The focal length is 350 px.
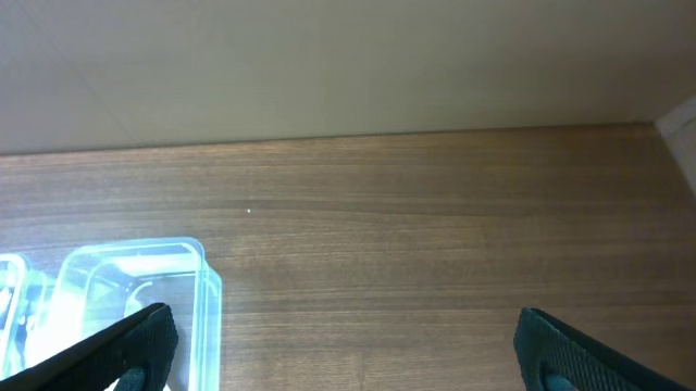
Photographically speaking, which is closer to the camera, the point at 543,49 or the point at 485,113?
the point at 543,49

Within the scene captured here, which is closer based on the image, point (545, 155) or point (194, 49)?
point (194, 49)

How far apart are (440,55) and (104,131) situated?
1.422 feet

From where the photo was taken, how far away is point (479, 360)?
393 mm

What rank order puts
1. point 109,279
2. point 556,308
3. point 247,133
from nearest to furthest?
point 109,279 < point 556,308 < point 247,133

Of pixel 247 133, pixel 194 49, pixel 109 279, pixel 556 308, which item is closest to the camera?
pixel 194 49

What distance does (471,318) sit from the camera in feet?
1.352

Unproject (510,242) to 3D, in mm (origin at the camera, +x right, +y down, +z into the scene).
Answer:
(214, 63, 454)

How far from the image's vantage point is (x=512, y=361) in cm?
39.4

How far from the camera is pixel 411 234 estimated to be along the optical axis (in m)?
0.455

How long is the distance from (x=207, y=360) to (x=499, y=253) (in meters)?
0.369

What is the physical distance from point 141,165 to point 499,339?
1.666 ft

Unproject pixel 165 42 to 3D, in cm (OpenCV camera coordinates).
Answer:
(-17.5, -14.8, 34.1)

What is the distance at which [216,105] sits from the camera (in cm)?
43.1

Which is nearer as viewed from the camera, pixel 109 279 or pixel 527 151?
pixel 109 279

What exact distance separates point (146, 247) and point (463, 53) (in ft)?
1.264

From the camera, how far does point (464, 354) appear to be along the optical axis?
39.5 centimetres

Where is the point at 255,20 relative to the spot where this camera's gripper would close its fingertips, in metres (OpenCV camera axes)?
(-0.083, -0.197, 0.231)

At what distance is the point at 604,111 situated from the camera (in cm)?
50.9

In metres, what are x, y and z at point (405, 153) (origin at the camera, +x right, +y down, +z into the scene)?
(0.086, -0.058, 0.506)

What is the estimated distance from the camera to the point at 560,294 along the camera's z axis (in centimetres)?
42.8

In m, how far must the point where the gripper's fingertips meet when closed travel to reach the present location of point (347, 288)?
0.337

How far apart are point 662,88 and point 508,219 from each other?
0.275m

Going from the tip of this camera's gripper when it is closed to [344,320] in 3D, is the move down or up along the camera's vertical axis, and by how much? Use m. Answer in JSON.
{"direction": "down", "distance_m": 0.112}

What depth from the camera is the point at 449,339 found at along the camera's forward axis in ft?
1.318

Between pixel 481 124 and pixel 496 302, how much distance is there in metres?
0.252

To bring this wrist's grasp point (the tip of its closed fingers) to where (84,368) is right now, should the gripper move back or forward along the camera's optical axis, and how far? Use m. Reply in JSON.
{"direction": "back", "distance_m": 0.032}
